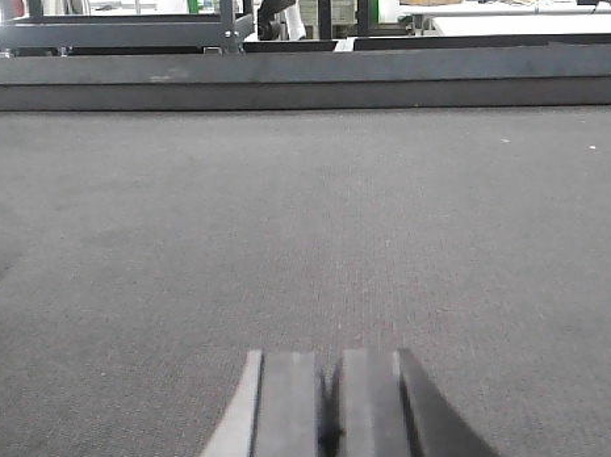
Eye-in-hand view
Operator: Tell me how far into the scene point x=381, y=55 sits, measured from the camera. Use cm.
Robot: 95.4cm.
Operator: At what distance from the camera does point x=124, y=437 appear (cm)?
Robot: 31.6cm.
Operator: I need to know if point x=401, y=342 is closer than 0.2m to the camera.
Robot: No.
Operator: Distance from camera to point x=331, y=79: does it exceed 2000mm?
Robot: No.
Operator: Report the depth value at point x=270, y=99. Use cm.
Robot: 98.8cm.
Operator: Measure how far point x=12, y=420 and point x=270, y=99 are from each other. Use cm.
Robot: 72.0cm.
